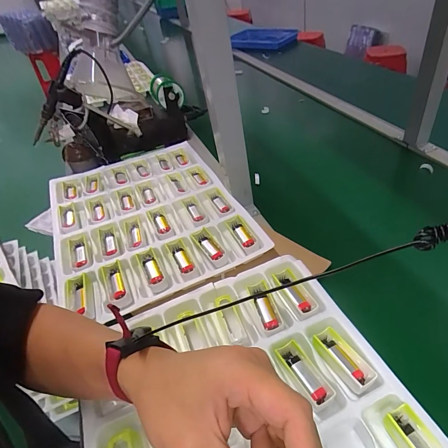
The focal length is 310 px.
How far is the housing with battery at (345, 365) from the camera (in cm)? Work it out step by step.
Opposite edges: (317, 334), (369, 389)
True span ≈ 8.8 cm
Span in pixels = √((369 − 317)² + (389 − 334)²) = 76 px
Distance = focal length × true span / span in pixels = 310 × 8.8 / 76 = 35.9 cm
